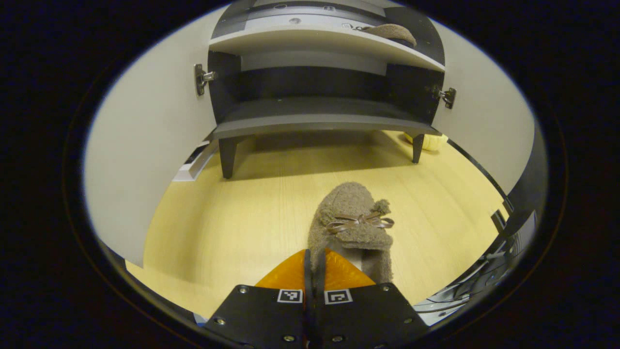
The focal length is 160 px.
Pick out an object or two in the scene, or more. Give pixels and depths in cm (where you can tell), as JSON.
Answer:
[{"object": "shoe cabinet", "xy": [319, 121], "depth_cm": 21.3}, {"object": "white strip", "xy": [193, 165], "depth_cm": 29.1}, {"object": "bow", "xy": [354, 220]}, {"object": "light wooden floor", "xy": [252, 213], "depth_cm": 23.5}]

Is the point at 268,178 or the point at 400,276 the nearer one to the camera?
the point at 400,276

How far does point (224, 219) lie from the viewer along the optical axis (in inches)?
8.73

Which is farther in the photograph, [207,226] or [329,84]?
[329,84]

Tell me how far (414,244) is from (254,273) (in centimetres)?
24.7

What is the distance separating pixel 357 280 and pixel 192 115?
255mm

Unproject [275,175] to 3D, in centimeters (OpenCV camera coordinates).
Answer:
(-6.9, -0.3, 30.6)

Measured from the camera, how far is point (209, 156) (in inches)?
13.89

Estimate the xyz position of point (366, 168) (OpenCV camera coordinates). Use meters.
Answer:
(0.125, -0.020, 0.330)

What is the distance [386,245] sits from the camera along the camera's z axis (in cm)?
12.2

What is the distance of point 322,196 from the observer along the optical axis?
0.267 m

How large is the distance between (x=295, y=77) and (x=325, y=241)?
421mm

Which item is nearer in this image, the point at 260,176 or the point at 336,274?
the point at 336,274

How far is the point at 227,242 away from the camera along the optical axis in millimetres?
191

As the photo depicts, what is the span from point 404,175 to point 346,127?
21.0cm

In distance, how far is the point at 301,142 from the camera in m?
0.404

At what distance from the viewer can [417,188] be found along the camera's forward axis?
0.933 ft

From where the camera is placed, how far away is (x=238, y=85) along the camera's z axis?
11.60 inches
